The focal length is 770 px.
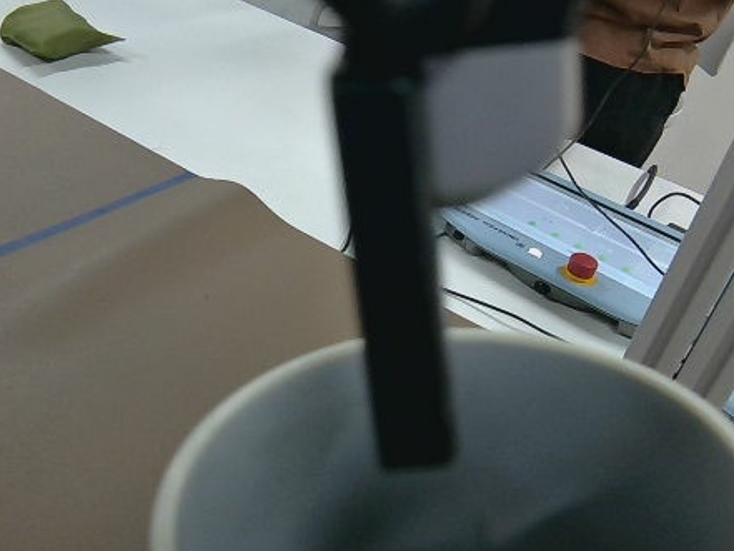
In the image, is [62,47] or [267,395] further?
[62,47]

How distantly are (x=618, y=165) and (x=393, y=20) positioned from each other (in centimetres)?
110.2

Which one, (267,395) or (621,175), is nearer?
(267,395)

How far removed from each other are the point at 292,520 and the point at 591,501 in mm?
58

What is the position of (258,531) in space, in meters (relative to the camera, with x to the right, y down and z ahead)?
(-0.018, 0.043, 0.129)

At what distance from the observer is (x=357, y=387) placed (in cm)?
14.0

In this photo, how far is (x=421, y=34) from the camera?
8.2 centimetres

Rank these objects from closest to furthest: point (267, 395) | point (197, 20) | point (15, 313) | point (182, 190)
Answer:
point (267, 395) → point (15, 313) → point (182, 190) → point (197, 20)

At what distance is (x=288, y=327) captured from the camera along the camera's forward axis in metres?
0.501

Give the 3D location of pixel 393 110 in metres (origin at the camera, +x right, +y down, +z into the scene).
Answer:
(0.003, -0.018, 0.085)

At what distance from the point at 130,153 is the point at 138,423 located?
303 mm

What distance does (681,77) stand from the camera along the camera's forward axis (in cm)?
135.8

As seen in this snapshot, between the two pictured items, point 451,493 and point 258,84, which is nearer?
point 451,493

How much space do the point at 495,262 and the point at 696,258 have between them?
0.408 m

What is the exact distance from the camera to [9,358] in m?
0.431

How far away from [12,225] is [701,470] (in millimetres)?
505

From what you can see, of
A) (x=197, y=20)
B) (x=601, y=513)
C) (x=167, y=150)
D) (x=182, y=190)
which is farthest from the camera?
(x=197, y=20)

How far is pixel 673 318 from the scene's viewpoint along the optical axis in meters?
0.432

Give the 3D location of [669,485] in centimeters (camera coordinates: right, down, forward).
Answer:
(5.4, 3.7, 13.6)

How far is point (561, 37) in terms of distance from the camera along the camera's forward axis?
0.283 feet

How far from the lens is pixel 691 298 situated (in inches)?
16.62

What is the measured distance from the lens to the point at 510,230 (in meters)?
0.823

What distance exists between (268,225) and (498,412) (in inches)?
18.10
